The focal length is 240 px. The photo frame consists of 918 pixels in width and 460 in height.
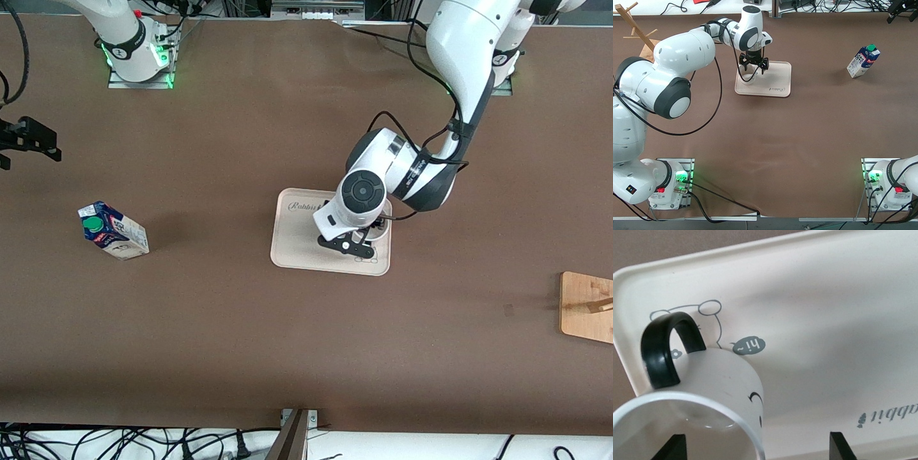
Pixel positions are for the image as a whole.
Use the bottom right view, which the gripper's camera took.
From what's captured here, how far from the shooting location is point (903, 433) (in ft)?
0.758

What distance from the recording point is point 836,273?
0.184m

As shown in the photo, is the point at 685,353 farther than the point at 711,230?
Yes

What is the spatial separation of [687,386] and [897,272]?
0.171 meters

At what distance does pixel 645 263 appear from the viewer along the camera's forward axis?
7.36 inches

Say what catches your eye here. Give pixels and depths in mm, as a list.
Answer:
- white cup (707, 388): 136 mm
- cream tray (854, 319): 195 mm
- black handle (666, 351): 135 mm

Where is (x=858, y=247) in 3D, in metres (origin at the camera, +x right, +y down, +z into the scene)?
(0.069, -0.073, 0.178)

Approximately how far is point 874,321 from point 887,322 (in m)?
0.011

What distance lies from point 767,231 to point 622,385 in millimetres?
182

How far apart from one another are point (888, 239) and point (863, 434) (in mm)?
174

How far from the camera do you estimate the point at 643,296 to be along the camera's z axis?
19.3 cm

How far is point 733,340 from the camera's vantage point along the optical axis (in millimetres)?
203

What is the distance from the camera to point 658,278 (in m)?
0.188

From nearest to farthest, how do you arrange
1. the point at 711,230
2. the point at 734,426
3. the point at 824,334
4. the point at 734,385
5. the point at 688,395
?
the point at 688,395, the point at 734,385, the point at 711,230, the point at 824,334, the point at 734,426

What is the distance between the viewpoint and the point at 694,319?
198mm

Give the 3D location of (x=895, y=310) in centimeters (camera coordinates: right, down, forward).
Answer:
(10.5, -2.8, 19.3)

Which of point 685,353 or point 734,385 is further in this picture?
point 685,353

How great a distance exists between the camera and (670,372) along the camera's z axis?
135mm
